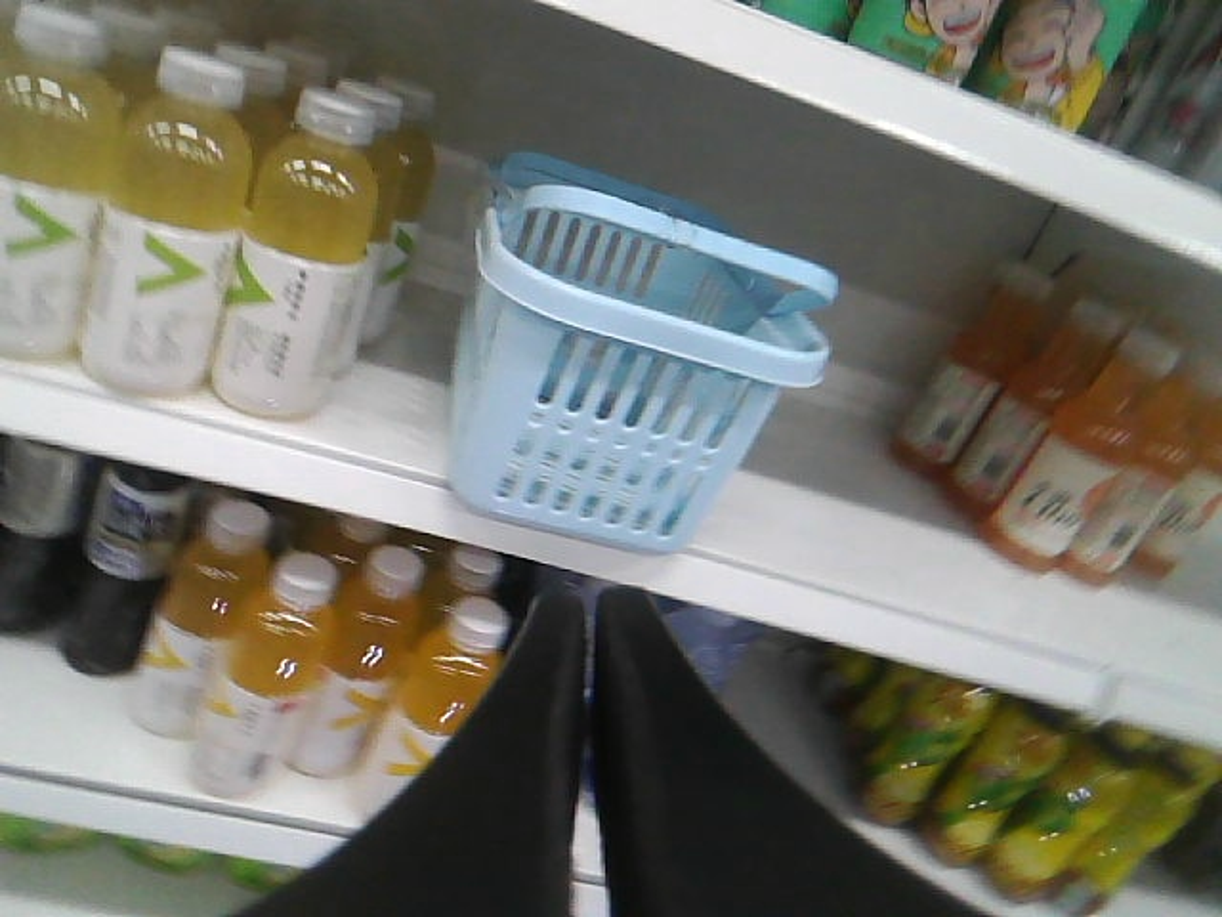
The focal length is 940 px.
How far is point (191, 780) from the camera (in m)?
0.662
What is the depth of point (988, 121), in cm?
47.5
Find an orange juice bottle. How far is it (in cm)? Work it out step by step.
Location: (375, 606)
Edges: (325, 777), (395, 546)
Apparent size = √((395 − 325)² + (777 − 546)²) = 241 px
Physical size ≈ 18.5 cm
Distance = focal length × physical size / apparent size = 940 × 18.5 / 241 = 72.2 cm
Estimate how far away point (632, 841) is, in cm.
7.5
